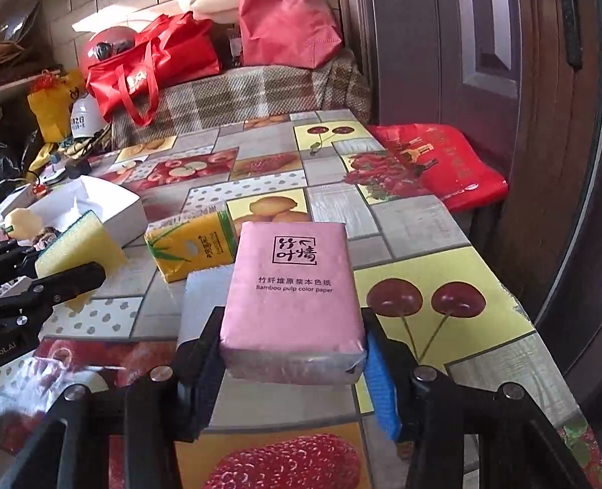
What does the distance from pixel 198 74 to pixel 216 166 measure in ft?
1.447

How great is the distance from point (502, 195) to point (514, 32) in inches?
12.28

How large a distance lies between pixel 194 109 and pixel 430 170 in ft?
2.024

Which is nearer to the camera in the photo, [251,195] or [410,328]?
[410,328]

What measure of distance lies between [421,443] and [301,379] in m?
0.058

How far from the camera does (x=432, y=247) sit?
247mm

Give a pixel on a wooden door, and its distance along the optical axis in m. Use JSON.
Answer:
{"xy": [474, 44], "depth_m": 0.486}

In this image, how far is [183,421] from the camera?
0.209ft

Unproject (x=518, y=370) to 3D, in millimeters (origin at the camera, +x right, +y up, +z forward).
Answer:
(130, -76, 140)

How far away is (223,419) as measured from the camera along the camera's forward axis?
0.152 meters

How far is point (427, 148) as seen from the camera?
0.650 meters

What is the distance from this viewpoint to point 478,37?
0.462 m

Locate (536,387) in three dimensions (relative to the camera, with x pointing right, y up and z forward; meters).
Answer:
(0.138, -0.085, 0.127)

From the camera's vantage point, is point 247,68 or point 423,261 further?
point 247,68

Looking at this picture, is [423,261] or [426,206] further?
[426,206]

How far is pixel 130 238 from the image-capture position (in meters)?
0.319

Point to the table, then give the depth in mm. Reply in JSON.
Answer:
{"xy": [474, 294], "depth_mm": 197}

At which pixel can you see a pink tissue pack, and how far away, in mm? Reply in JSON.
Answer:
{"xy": [292, 291], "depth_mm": 112}

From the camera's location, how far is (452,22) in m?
0.532

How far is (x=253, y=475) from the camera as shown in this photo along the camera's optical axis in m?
0.124

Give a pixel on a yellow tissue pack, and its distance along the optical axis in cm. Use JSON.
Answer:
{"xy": [192, 251], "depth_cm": 24.7}
